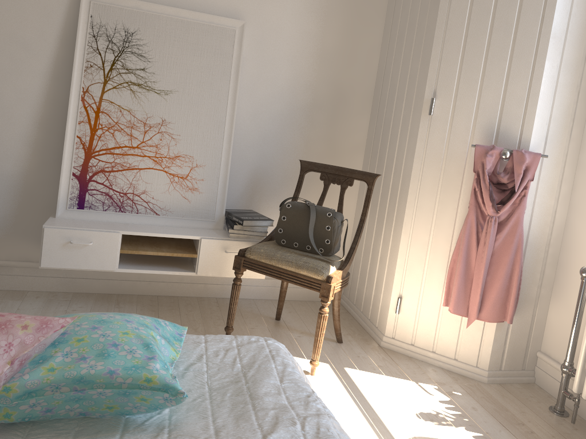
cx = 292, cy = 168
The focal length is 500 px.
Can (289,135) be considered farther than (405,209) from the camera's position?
Yes

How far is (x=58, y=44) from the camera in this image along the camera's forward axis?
102 inches

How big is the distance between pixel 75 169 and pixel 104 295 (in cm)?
73

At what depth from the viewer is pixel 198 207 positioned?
9.06 ft

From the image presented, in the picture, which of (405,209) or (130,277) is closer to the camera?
(405,209)

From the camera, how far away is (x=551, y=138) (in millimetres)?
2325

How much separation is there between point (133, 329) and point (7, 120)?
2.00 m

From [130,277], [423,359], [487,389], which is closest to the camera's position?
[487,389]

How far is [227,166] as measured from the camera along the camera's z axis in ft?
9.17

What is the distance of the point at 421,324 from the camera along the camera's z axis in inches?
100

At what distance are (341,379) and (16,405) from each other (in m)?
1.62

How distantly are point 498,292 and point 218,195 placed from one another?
1.50 metres

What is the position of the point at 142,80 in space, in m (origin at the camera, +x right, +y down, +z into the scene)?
(-0.80, -0.47, 2.66)

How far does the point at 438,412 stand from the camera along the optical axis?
2074mm

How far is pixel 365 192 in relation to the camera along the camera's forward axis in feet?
10.1

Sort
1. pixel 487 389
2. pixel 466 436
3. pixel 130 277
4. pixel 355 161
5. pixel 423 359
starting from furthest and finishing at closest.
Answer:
pixel 355 161 > pixel 130 277 > pixel 423 359 > pixel 487 389 > pixel 466 436

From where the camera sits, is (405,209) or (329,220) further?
(405,209)

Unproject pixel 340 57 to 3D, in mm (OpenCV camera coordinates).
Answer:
(282, -665, 3015)

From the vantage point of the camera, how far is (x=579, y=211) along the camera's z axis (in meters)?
2.34

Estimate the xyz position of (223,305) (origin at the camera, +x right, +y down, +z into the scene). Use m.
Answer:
(-0.40, 0.78, 2.89)

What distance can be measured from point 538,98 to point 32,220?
2.59m

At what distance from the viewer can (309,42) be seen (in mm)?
2952

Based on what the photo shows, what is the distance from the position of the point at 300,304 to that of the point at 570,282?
58.0 inches
